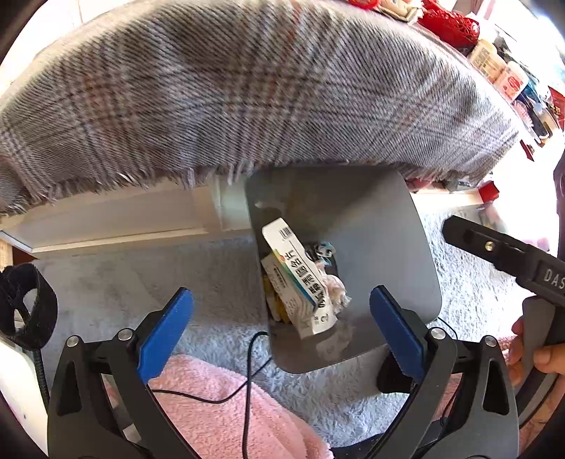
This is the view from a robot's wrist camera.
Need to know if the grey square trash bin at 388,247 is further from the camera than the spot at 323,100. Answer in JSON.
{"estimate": true}
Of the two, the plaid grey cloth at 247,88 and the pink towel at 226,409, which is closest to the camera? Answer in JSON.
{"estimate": "plaid grey cloth"}
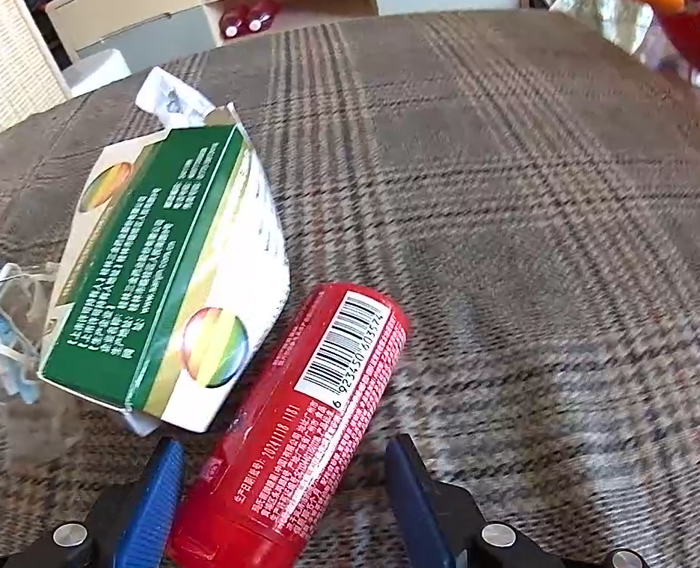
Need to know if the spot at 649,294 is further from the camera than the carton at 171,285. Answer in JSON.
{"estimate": true}
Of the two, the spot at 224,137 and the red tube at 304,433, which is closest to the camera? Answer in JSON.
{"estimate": "red tube at 304,433"}
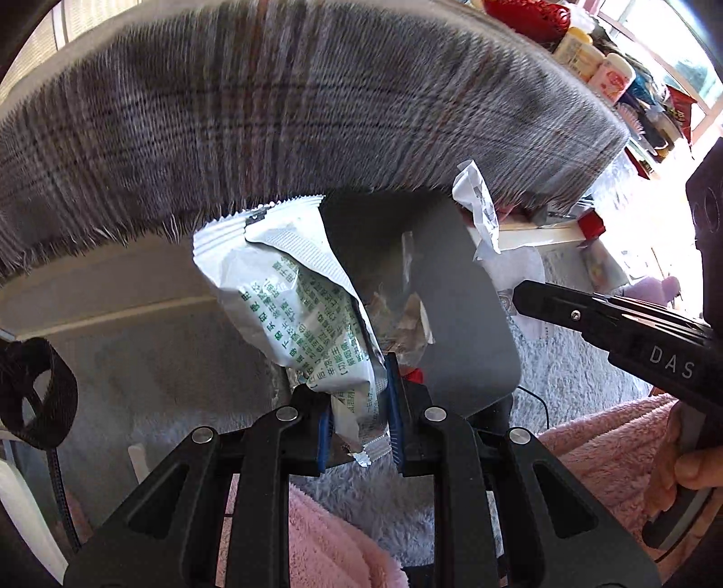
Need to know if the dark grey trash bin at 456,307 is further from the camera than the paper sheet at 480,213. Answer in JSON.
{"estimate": true}
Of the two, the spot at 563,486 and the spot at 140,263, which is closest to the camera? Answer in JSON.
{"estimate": "spot at 563,486"}
